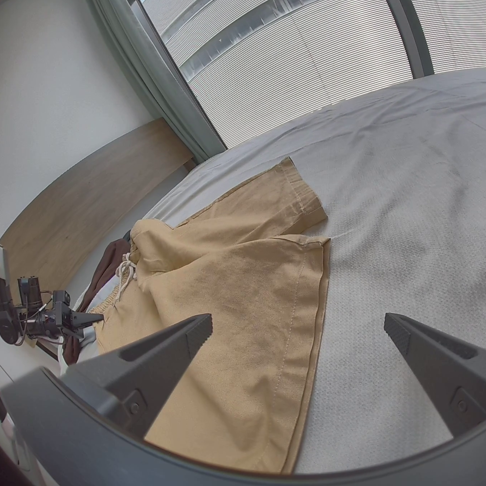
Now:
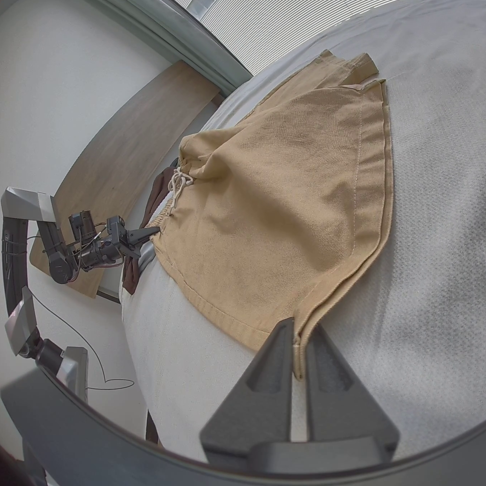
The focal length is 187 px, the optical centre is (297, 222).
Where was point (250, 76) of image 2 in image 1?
[224, 149]
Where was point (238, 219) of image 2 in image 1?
hidden
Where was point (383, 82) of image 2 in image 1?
[327, 243]
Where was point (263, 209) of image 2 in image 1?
[194, 378]
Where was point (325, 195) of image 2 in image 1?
[249, 385]
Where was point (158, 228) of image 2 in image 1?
[101, 316]
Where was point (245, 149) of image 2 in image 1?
[177, 304]
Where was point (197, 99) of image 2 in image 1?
[169, 161]
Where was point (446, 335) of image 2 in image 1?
out of view
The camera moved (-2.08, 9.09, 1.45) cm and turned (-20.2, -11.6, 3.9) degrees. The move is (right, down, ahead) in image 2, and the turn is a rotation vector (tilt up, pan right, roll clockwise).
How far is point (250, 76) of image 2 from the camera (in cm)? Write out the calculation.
Match in image 1: (224, 149)
Lens distortion: too large to triangulate
Depth ≈ 105.0 cm
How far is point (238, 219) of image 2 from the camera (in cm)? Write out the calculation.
Match in image 1: hidden, so can't triangulate
Depth ≈ 17.2 cm
